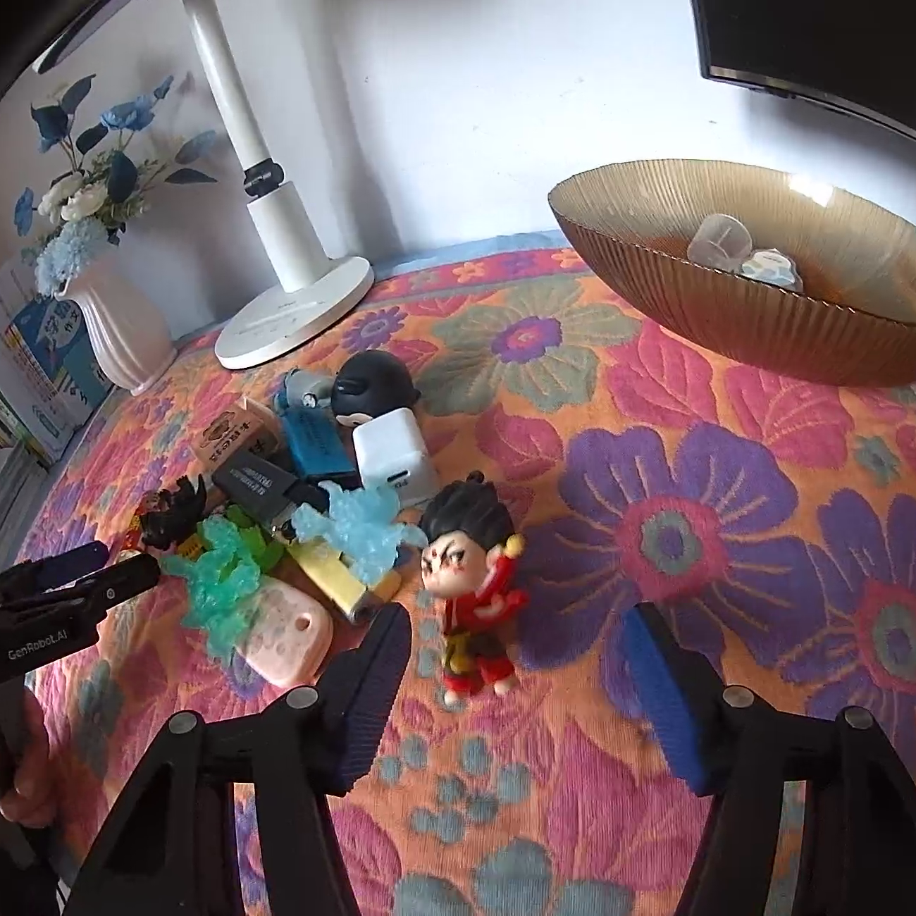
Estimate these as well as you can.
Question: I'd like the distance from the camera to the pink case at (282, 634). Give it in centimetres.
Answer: 12.9

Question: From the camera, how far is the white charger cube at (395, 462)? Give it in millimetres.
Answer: 150

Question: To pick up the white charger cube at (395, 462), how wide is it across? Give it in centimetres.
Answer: 2.6

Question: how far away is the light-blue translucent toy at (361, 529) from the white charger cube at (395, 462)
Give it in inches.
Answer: 1.1

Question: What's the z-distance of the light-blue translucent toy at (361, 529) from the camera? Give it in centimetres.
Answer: 13.6

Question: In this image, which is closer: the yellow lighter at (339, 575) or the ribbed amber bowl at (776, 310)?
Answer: ribbed amber bowl

